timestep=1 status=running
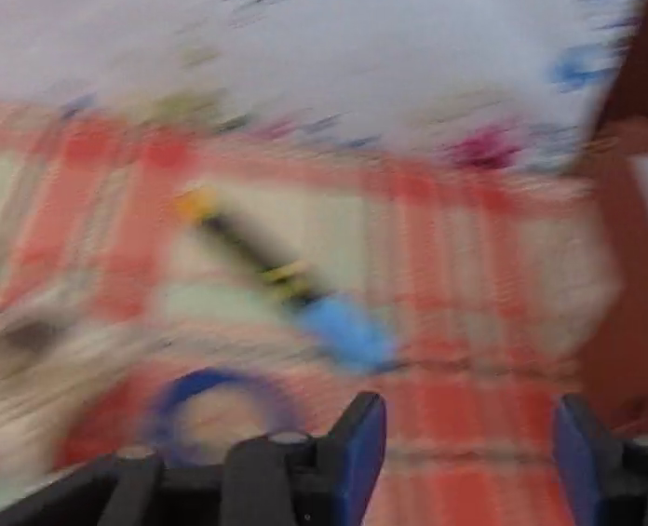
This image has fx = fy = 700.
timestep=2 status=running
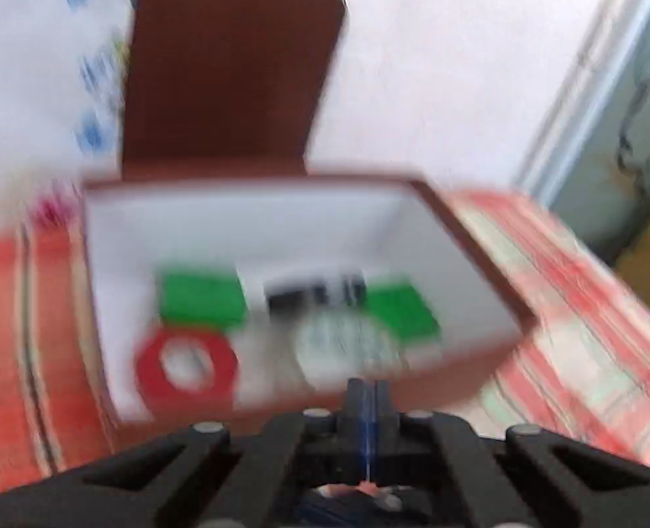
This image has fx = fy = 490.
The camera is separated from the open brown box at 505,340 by 29 centimeters.
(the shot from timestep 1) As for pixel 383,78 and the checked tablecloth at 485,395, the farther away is pixel 383,78.
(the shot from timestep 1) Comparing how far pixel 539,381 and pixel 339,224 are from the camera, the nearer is pixel 539,381.
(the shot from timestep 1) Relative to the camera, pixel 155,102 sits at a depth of 43 centimeters.
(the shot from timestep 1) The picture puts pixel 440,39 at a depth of 40 centimeters.
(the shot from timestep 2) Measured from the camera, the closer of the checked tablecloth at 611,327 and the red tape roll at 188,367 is the red tape roll.
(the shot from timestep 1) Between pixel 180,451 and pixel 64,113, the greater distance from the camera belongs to pixel 64,113.
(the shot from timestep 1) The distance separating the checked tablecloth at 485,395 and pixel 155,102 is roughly 27 centimeters.
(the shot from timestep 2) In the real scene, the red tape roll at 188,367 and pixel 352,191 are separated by 19 centimeters, point to point.
